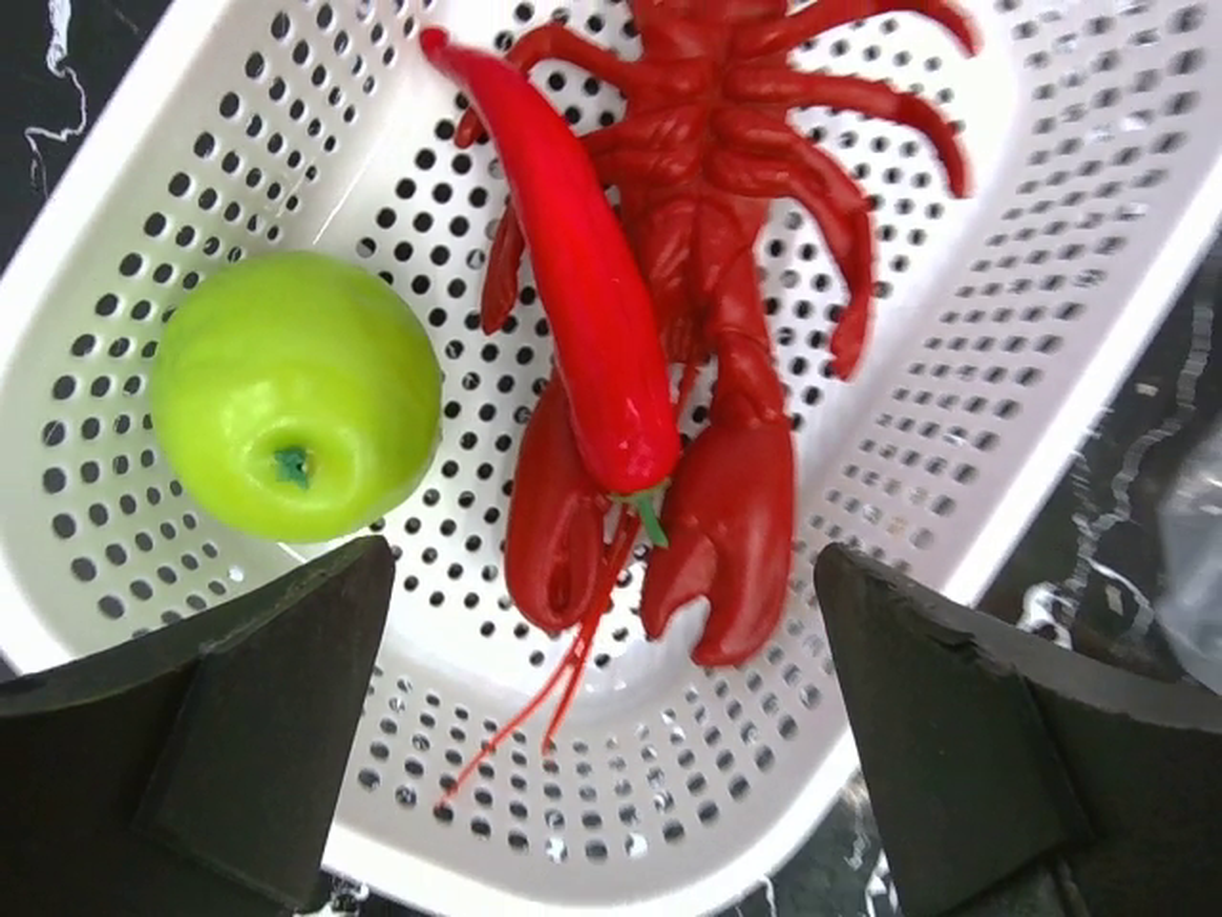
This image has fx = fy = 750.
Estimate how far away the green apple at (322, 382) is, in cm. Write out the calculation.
Real size ~ 7.4 cm
Opposite edges: (168, 460), (424, 332)
Size in pixels = sqrt((424 - 168)**2 + (460 - 332)**2) = 286 px
Distance from the camera = focal length * real size / size in pixels = 750 * 7.4 / 286 = 19.4 cm
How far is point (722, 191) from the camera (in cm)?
22.5
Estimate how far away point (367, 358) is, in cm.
18.8
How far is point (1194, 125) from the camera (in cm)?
21.3
